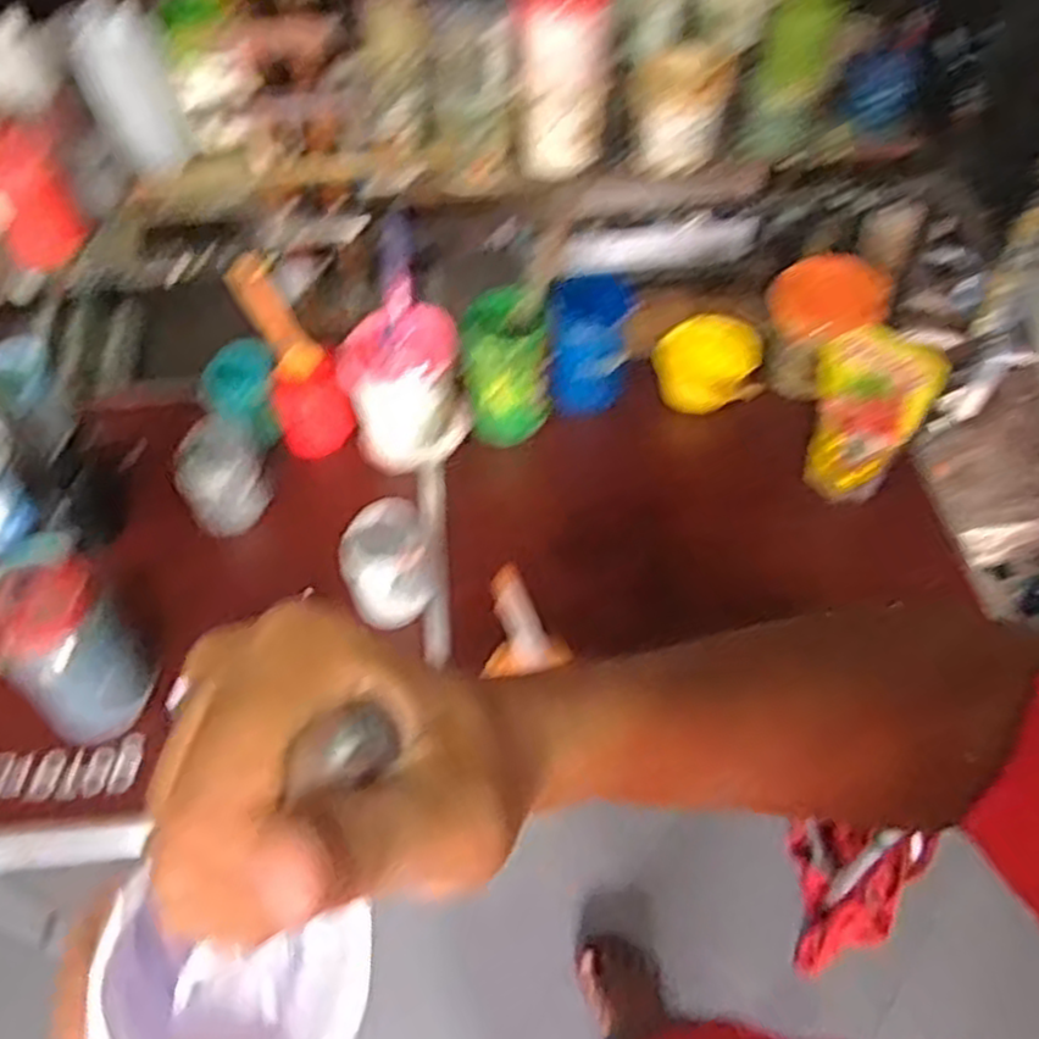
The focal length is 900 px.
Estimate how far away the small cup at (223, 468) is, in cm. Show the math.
Edge pixels: (191, 426), (251, 528)
True size ~ 13.6 cm
Size in the image = sqrt((251 - 191)**2 + (528 - 426)**2) = 118 px
Distance from the camera = focal length * true size / size in the image = 900 * 13.6 / 118 = 103.7 cm
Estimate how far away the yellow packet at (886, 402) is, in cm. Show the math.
Edge pixels: (866, 326), (866, 498)
True size ~ 19.1 cm
Size in the image = 498 - 326 = 172 px
Distance from the camera = focal length * true size / size in the image = 900 * 19.1 / 172 = 99.9 cm
